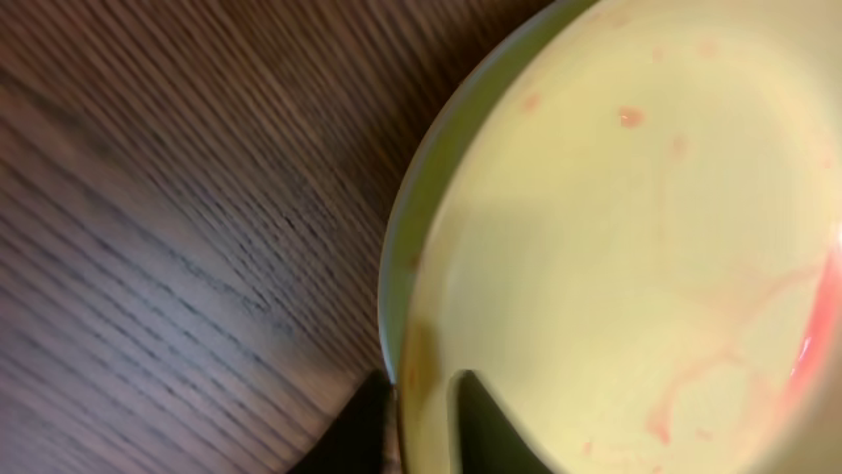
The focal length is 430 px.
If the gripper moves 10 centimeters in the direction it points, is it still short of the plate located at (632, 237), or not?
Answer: No
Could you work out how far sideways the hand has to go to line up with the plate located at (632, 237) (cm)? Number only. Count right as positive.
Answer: 7
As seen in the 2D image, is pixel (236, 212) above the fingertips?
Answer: Yes
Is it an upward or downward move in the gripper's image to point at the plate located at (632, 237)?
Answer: up
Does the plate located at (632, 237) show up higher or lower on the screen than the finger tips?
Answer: Higher
